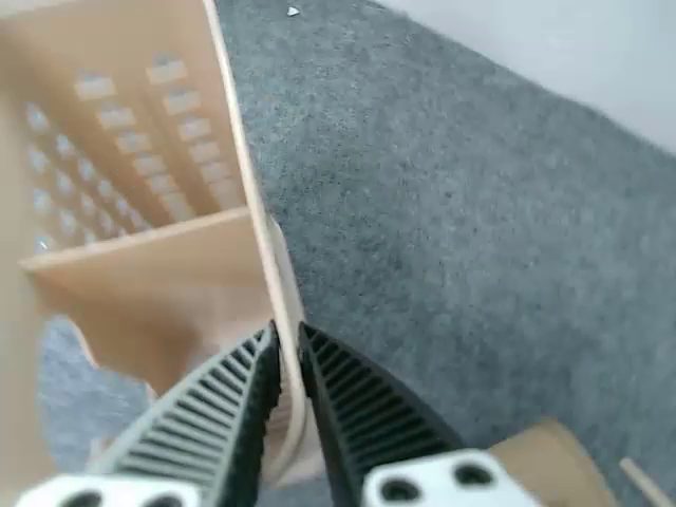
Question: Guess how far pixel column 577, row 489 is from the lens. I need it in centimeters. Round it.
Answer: 21 cm

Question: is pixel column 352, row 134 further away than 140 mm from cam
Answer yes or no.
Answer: Yes

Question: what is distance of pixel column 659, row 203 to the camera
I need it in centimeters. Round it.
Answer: 33 cm

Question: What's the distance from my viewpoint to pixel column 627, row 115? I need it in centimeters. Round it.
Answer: 36 cm

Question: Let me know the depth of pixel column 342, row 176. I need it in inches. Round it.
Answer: 13 in

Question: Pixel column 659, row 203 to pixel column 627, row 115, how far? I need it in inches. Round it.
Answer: 3 in

